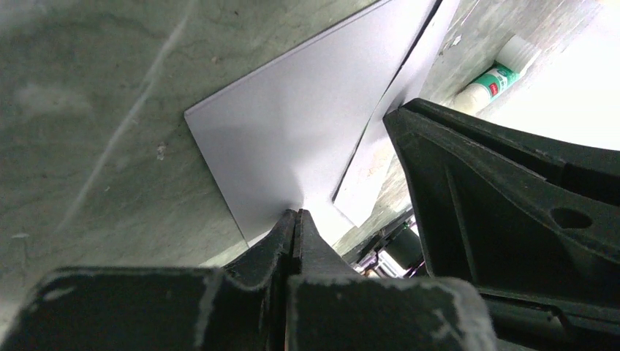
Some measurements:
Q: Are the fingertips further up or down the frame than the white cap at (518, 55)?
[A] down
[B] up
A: A
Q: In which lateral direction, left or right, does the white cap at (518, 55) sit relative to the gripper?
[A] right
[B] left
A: A
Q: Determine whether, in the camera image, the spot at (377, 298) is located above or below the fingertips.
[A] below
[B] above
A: A
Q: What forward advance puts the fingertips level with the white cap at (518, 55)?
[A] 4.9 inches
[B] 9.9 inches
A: A
